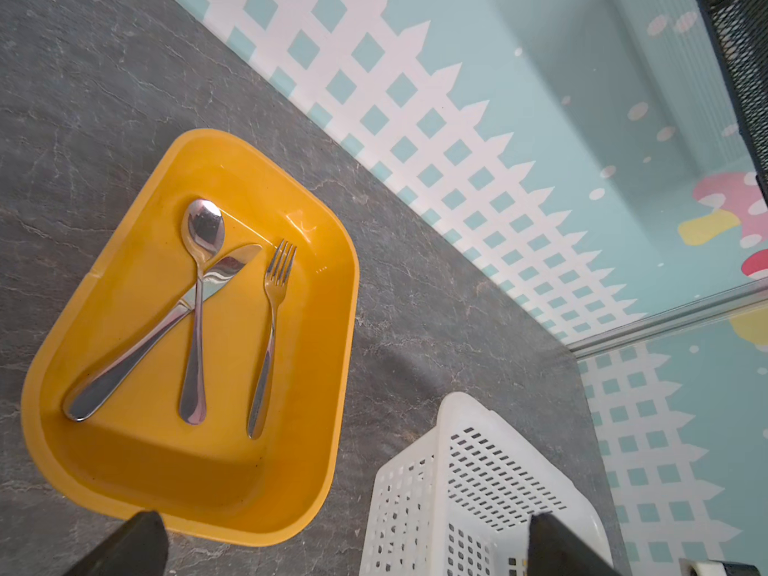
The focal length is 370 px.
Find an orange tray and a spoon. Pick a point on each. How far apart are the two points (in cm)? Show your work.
Orange tray: at (230, 487), depth ≈ 25.3 cm
Spoon: at (204, 223), depth ≈ 29.3 cm
Difference in the image plane ≈ 18.0 cm
Depth difference = 29.3 − 25.3 = 4.0 cm
Straight-line distance = √(difference in the image plane² + depth difference²) = √(18.0² + 4.0²) = 18.4 cm
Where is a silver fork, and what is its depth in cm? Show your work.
Position in the image: (275, 286)
Edge pixels: (249, 437), (284, 240)
Span in pixels = √((284 − 249)² + (437 − 240)²) = 200 px
Physical span ≈ 17.1 cm
Depth = focal length × physical span / span in pixels = 370 × 17.1 / 200 = 31.6 cm
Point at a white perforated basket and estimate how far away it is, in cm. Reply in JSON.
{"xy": [489, 480], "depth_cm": 34.4}
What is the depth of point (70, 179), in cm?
25.8
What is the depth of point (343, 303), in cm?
31.4
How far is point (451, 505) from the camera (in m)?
0.379
